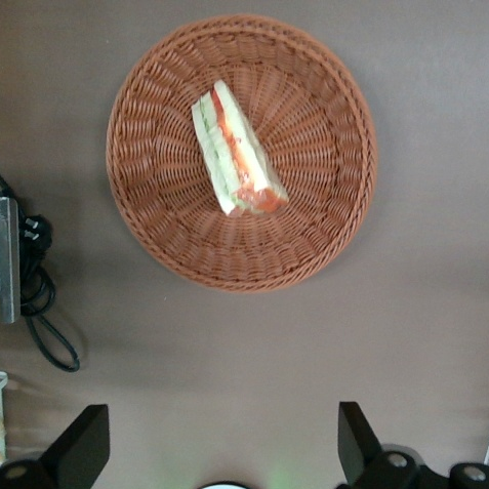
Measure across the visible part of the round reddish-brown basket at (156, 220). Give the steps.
True size ~ 29.0 cm
Edge pixels: (106, 153), (376, 153)
Apparent size = 376 - 106 = 270 px
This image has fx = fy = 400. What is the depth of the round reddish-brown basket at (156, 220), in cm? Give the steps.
Depth = focal length * true size / apparent size = 400 * 29.0 / 270 = 43.0 cm
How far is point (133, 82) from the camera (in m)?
0.40
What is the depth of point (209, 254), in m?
0.50
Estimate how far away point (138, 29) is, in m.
0.44
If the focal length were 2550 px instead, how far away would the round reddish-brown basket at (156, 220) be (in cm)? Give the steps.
Depth = focal length * true size / apparent size = 2550 * 29.0 / 270 = 273.9 cm
